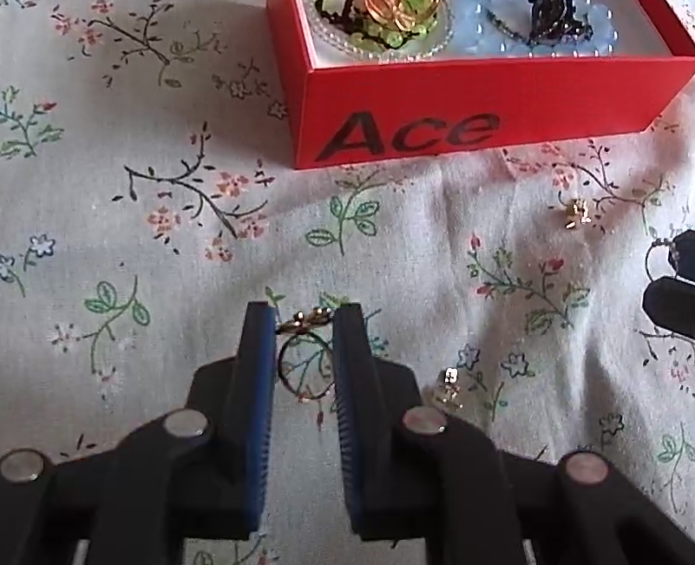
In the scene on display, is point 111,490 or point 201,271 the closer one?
point 111,490

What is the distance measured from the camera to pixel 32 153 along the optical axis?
0.169m

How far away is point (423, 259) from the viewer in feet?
0.620

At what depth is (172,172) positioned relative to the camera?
0.180 metres

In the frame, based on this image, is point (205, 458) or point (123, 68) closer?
point (205, 458)

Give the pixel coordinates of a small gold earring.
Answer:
[574, 213]

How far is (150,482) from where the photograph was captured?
0.068 metres

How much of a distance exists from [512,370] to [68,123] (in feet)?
0.611

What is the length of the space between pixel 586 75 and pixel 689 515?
0.559 ft

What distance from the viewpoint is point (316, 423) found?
16.1cm

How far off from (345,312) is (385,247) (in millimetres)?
72

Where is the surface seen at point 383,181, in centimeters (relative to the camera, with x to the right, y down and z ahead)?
(1.4, -3.7, 19.5)

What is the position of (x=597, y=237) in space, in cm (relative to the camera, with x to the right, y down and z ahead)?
(10.0, -1.4, 19.7)

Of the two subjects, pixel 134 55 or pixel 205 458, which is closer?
pixel 205 458

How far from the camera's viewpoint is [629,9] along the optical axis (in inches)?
7.97

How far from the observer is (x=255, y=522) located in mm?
73

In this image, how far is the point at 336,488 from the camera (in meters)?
0.154

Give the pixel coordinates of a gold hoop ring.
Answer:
[304, 365]

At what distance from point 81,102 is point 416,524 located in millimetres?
190
